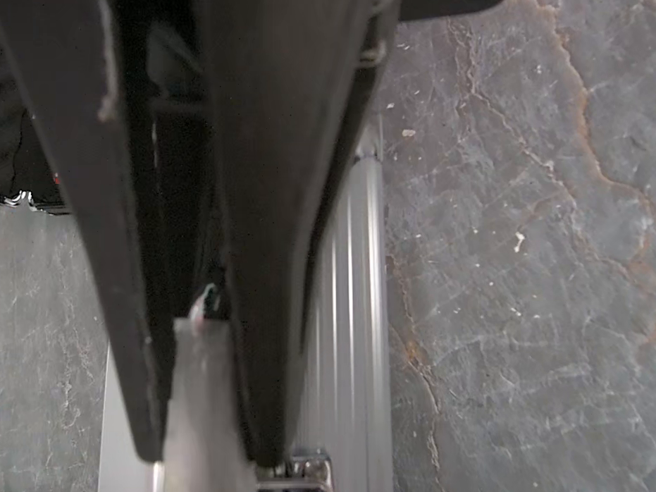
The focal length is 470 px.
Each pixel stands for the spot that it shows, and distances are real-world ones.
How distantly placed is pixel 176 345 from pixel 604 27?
0.757 feet

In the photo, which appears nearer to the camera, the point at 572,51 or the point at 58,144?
the point at 58,144

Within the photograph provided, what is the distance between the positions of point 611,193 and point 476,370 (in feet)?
0.276

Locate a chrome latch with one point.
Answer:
(308, 480)

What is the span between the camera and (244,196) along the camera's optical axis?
5.5 centimetres

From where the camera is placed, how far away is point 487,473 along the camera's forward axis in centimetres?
21.7

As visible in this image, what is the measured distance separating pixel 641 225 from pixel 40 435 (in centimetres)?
43.9

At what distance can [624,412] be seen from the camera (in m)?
0.202

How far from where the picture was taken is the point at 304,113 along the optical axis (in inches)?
2.04

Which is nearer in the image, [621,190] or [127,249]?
[127,249]

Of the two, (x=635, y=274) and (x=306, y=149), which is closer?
(x=306, y=149)

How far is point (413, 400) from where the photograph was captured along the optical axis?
0.775 feet

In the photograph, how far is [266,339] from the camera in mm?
63

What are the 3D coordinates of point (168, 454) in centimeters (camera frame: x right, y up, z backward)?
(-2.4, -2.9, -6.7)

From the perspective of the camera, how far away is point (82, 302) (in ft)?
1.234

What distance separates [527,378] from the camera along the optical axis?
0.217 meters

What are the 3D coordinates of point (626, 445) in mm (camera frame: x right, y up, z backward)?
(104, -69, -200)

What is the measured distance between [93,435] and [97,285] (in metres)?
0.349
